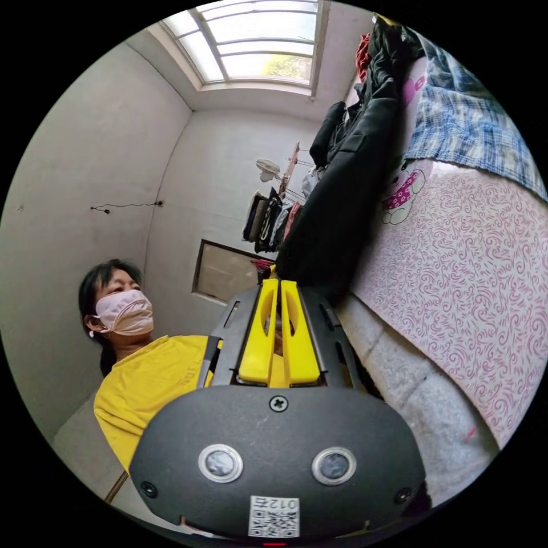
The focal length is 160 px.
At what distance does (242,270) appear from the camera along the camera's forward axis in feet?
8.843

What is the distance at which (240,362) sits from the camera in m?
0.064

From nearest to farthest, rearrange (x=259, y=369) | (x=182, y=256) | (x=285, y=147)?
(x=259, y=369) < (x=285, y=147) < (x=182, y=256)

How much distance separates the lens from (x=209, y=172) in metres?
2.283

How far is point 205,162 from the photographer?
224.0 centimetres

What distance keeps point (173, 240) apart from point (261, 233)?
2.162 m

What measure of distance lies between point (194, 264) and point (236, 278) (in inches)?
32.71

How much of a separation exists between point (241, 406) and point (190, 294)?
3188 millimetres

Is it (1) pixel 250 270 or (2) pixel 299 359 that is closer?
(2) pixel 299 359

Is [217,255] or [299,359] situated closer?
[299,359]

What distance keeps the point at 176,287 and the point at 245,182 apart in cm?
231.3

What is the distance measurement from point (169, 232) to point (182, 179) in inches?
39.55

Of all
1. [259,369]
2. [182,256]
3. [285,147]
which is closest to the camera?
[259,369]

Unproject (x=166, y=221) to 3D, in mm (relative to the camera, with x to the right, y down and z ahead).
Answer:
(-2051, -1084, 2504)

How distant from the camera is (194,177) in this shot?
2.305m

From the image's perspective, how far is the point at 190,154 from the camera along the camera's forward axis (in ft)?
7.214

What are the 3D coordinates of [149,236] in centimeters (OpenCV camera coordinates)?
(-252.7, -86.1, 258.4)

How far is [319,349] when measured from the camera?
0.069m

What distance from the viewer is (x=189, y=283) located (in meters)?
2.759

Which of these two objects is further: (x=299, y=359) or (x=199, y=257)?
(x=199, y=257)

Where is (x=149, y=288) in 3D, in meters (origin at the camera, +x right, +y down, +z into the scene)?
(-2.697, 0.206, 2.829)

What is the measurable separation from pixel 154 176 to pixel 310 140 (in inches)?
113.46

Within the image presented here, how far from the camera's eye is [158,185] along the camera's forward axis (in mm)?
2322
